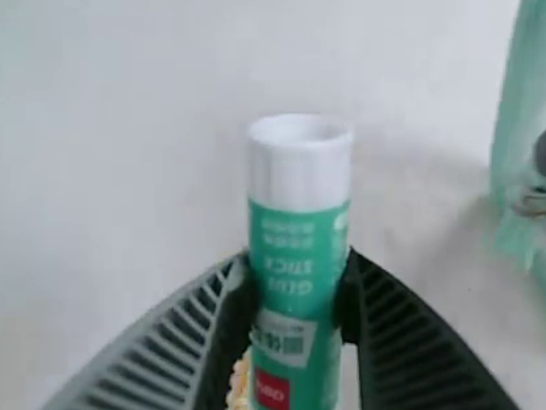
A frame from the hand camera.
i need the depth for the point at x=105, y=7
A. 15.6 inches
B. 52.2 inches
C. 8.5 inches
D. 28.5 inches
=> A. 15.6 inches
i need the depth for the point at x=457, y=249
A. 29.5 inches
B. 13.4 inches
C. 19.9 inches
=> B. 13.4 inches
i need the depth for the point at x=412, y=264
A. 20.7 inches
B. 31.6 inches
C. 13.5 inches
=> C. 13.5 inches
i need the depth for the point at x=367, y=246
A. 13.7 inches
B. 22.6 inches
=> A. 13.7 inches
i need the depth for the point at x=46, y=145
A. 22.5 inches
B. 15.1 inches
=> B. 15.1 inches
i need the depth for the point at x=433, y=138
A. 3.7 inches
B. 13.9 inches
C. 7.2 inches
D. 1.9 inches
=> B. 13.9 inches
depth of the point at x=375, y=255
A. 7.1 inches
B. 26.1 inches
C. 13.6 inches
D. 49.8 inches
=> C. 13.6 inches
